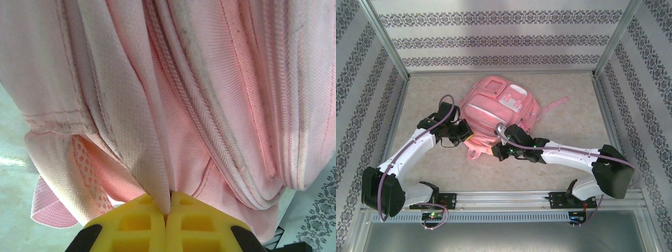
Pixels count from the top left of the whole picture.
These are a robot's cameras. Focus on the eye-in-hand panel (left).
Say the depth of point x=172, y=226. I need it in cm. Answer: ~6.3cm
How much distance separates the camera from the bag at pixel x=210, y=105 (cm)? Answer: ~10.0cm
Tell me the distance from the camera to point x=90, y=25. I need it in cm. Answer: ~6.7cm
Estimate, in the real 3D scene, the distance from the bag at pixel x=210, y=105 to point x=90, y=25. I need it in cm. Answer: ~6.1cm
Which is nearer in depth, point x=17, y=194 or point x=117, y=147? Answer: Point x=117, y=147
How far is it from point x=59, y=159 over to point x=149, y=204 (cm)? Answer: ~4.9cm
ok so point x=111, y=57 and point x=59, y=159, which one is further away from the camera in this shot Answer: Point x=59, y=159
Tell me the distance from the viewpoint to point x=149, y=204. I need it in cm. Answer: ~7.8cm
